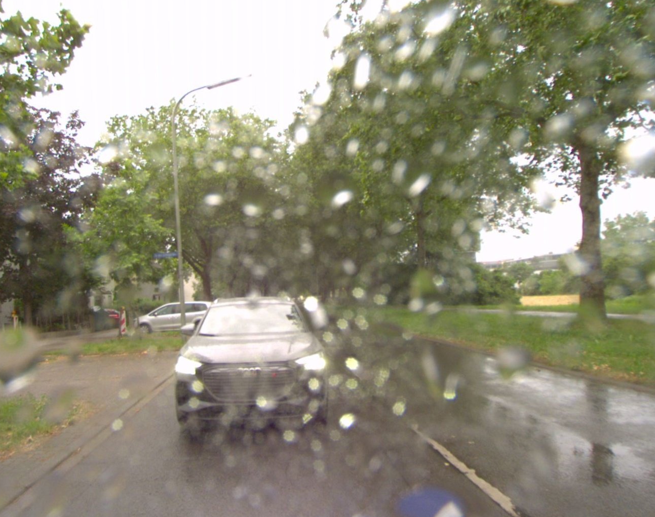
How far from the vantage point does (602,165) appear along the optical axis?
13790mm

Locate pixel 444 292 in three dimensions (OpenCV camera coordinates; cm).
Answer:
(1228, 401, 5239)

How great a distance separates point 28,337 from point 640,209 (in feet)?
282

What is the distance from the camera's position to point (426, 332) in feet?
60.0

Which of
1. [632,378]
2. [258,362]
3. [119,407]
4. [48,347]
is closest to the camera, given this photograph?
[258,362]

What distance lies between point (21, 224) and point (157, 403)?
18166mm

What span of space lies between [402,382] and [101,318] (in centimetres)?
2562

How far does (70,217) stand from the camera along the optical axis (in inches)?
846

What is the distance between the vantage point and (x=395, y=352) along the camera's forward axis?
44.5ft

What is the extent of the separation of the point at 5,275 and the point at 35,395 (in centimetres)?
1797

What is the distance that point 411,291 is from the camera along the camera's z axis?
5818 centimetres

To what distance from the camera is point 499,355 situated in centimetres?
1172

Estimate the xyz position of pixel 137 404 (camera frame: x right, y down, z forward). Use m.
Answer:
(-3.21, 2.44, 7.17)

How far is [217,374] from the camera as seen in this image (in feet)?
15.8

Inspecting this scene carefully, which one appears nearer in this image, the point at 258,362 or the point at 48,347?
the point at 258,362

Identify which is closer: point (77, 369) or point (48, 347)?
point (77, 369)

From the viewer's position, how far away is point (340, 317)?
36.1 metres

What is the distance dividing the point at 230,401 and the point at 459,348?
10.5 meters

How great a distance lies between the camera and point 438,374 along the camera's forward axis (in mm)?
9736

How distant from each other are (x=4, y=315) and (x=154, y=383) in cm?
2234

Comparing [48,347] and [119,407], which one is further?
[48,347]

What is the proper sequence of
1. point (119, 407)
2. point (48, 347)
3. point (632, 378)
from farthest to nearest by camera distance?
point (48, 347) → point (632, 378) → point (119, 407)

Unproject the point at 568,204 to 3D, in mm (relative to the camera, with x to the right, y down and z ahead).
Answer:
(9160, -1957, 19663)
